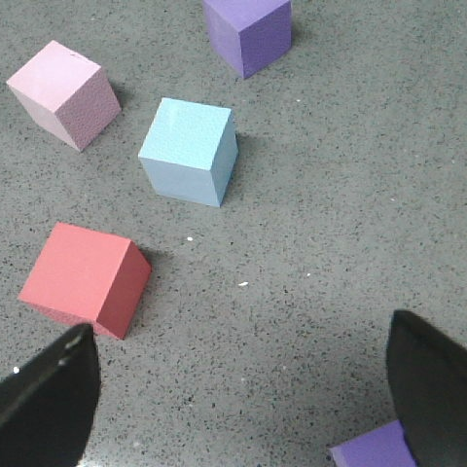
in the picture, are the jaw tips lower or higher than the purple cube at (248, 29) Lower
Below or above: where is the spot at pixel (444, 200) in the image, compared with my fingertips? Above
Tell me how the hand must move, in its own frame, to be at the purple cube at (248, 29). Right by 0.3cm, up by 8.1cm, forward by 36.5cm
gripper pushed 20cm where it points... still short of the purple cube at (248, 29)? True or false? True
